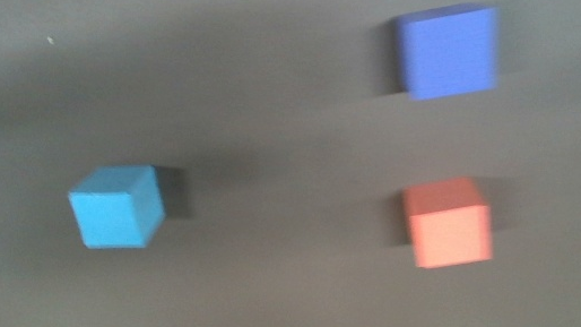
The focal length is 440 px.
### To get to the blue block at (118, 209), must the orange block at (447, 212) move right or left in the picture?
left

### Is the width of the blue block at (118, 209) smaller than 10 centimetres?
yes

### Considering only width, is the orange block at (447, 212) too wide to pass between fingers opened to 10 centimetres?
no

